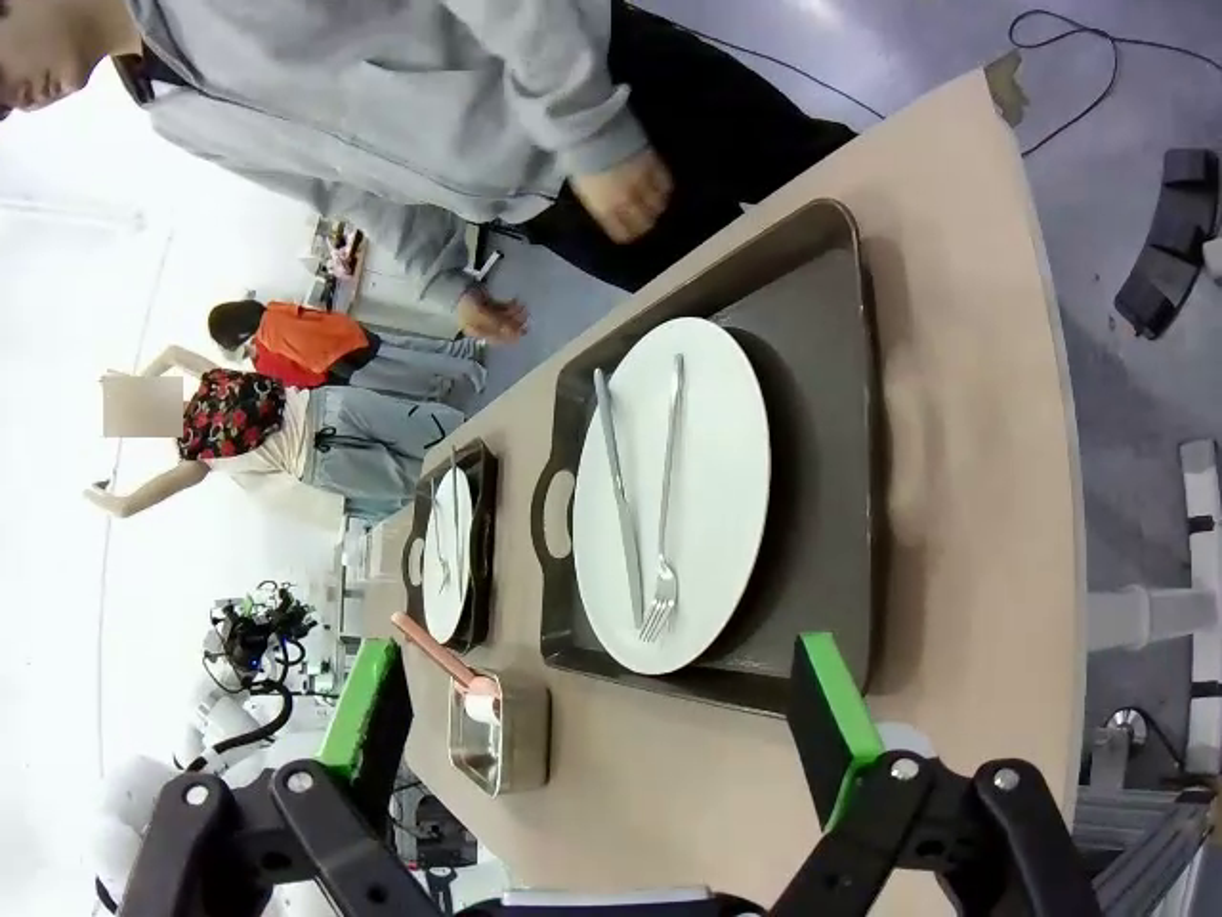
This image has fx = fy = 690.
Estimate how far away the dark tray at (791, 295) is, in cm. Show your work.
Actual size: about 29.7 cm
Opposite edges: (706, 270), (706, 702)
Apparent size = 702 - 270 = 432 px
Depth = focal length * actual size / apparent size = 690 * 29.7 / 432 = 47.4 cm
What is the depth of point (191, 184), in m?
3.913
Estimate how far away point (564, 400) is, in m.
0.664
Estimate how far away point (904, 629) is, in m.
0.322
